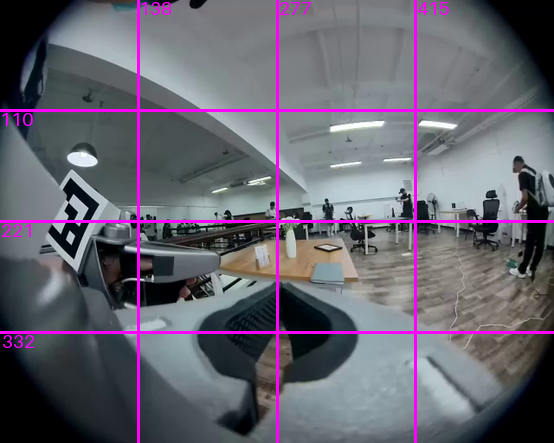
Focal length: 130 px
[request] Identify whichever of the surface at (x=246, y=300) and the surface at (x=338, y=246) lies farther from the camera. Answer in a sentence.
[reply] The surface at (x=338, y=246) is further.
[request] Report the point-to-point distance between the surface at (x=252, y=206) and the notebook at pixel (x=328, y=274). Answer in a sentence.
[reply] The distance is about 5.97 m.
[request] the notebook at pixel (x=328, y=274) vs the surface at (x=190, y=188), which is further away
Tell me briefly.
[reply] The surface at (x=190, y=188), by depth.
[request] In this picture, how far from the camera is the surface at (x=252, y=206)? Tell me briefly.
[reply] Estimated at 6.27 m.
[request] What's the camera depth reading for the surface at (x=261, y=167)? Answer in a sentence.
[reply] The surface at (x=261, y=167) sits about 5.44 m away.
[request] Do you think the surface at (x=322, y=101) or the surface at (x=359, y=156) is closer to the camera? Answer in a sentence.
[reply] That's the surface at (x=322, y=101).
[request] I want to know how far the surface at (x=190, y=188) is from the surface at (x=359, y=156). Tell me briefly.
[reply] About 7.72 m, straight-line.
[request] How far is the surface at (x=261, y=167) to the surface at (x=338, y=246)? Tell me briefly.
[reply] approx 5.19 m
